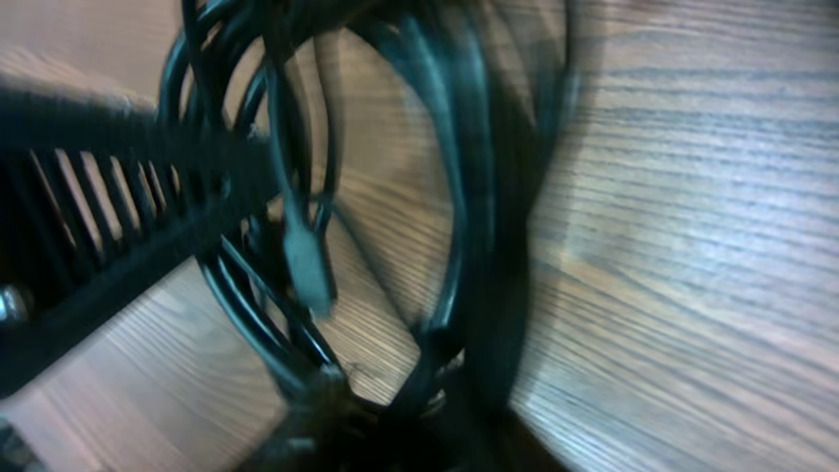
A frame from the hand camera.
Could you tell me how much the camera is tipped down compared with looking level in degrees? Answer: 64
